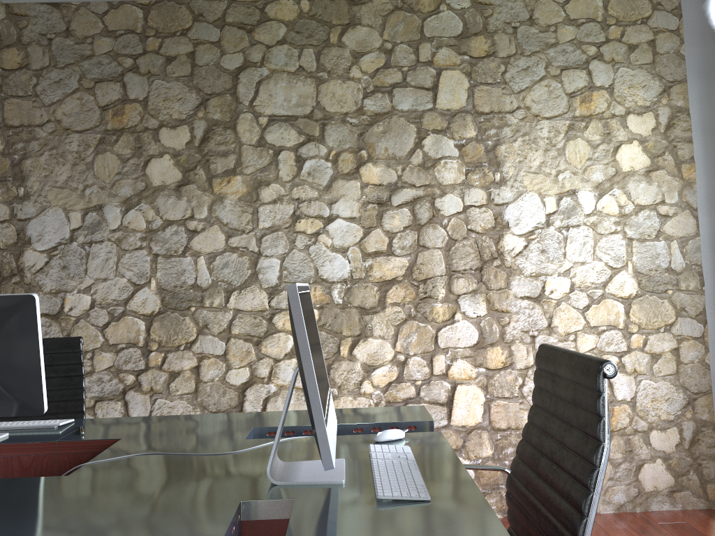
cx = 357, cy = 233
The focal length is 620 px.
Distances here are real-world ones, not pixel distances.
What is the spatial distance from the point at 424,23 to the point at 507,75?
0.53 meters

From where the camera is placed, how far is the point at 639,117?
11.0 feet

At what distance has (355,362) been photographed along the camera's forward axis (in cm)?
319

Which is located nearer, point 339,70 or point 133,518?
point 133,518

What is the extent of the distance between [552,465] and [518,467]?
21 centimetres

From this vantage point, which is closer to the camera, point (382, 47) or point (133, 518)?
point (133, 518)

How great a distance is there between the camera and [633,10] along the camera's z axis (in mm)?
3388

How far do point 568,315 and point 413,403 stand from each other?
934mm

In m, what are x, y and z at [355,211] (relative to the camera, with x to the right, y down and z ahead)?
(-0.01, -0.11, 3.27)

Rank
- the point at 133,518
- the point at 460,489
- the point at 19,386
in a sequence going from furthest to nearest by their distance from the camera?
the point at 19,386 → the point at 460,489 → the point at 133,518

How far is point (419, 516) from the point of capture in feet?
4.13

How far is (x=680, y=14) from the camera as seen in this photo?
3399 millimetres

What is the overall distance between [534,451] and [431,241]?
170 centimetres

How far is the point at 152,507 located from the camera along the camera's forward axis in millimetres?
1369

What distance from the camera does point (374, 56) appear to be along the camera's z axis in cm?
334

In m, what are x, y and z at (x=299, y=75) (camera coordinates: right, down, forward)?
(-0.31, -0.85, 3.32)

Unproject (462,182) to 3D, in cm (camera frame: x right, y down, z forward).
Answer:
(56, -27, 329)

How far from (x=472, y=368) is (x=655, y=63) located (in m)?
1.93

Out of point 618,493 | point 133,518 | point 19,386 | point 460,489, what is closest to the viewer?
point 133,518

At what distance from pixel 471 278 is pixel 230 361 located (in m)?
1.32

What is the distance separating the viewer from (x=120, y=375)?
3.17 meters

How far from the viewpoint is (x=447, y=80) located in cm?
333

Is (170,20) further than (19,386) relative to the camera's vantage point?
Yes
